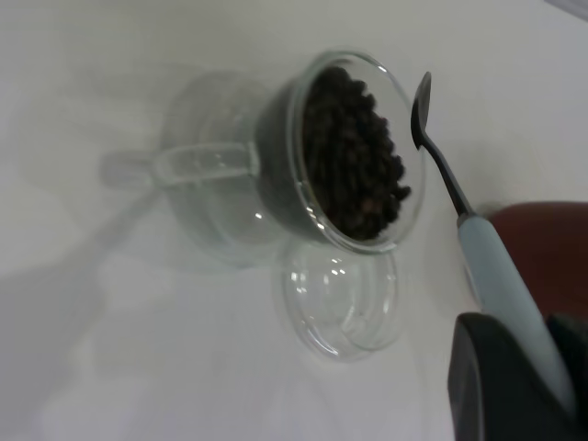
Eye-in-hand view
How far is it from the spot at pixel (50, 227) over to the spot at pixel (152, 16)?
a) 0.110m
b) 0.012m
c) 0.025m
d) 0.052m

a) 0.110m

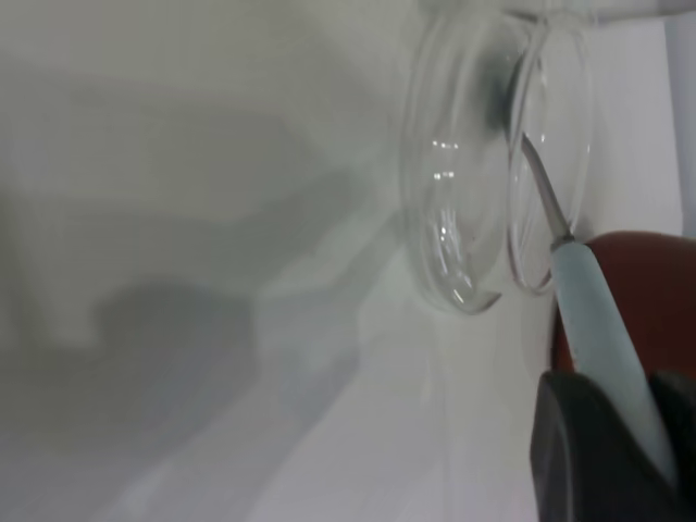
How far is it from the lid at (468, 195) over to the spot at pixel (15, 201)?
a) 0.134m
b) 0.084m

a) 0.134m

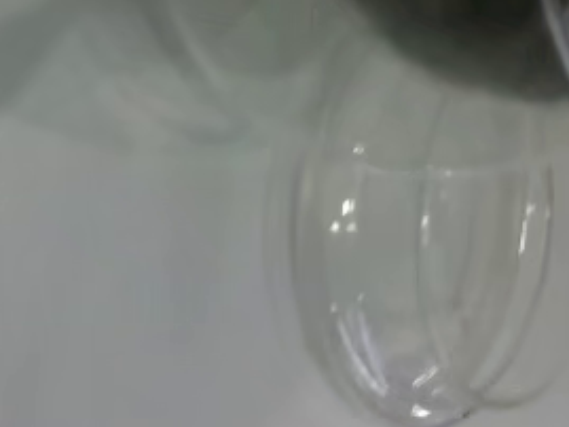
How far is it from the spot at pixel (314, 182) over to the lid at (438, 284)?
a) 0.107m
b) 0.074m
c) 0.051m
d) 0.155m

c) 0.051m

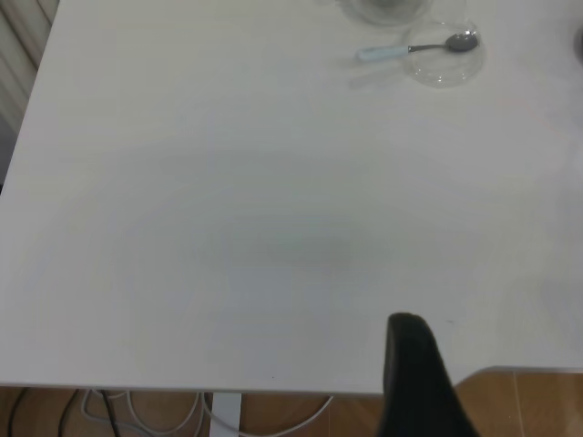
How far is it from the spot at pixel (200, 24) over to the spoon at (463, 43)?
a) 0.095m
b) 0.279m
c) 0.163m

b) 0.279m

